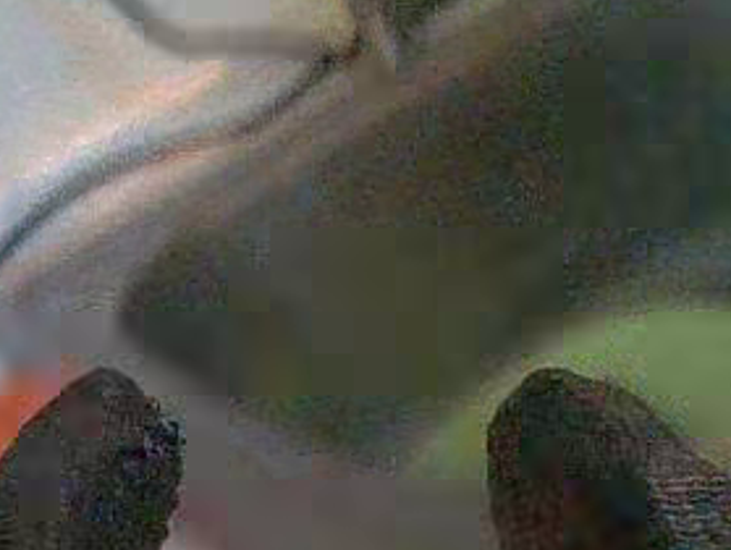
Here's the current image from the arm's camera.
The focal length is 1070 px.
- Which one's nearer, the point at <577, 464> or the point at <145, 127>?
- The point at <577, 464>.
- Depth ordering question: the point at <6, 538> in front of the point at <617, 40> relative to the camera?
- Yes.
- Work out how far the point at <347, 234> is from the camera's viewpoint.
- About 50.6 centimetres.
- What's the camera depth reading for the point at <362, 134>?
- About 51.0 centimetres.
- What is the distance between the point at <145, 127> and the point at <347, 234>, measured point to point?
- About 12.4 centimetres.
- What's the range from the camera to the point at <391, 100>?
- About 52.0 centimetres.
